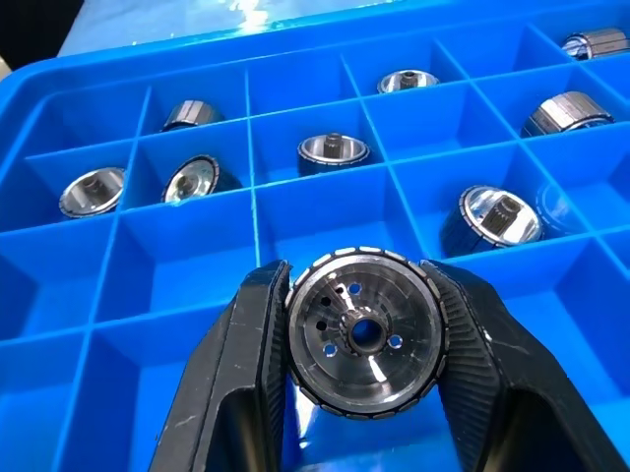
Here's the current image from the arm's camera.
the metal rollers near [363, 334] distance from viewpoint: 8.4 cm
the surface at [413, 176]/the surface at [476, 333] closer to camera: the surface at [476, 333]
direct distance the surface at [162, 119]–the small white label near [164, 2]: not in the image
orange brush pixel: not in this picture
